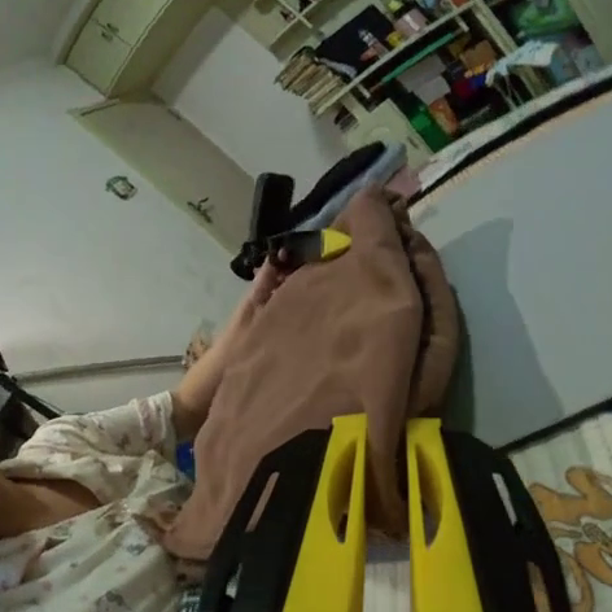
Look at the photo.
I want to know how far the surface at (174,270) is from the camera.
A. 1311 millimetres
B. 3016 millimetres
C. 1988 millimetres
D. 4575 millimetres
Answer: B. 3016 millimetres
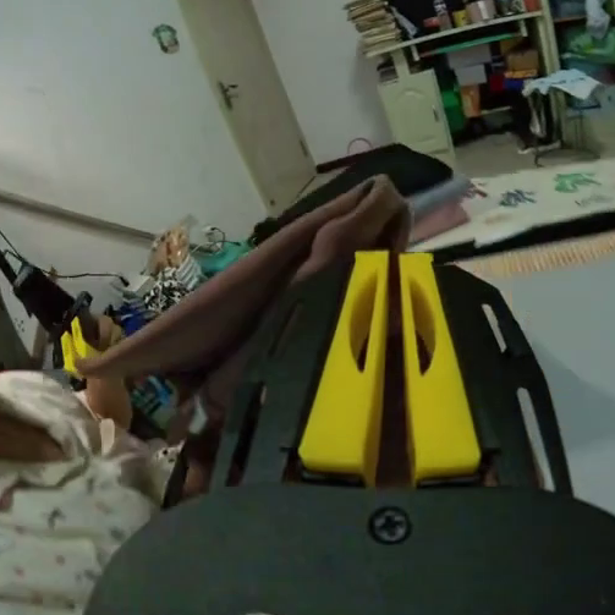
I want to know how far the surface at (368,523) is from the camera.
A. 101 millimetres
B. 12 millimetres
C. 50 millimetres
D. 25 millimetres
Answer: C. 50 millimetres
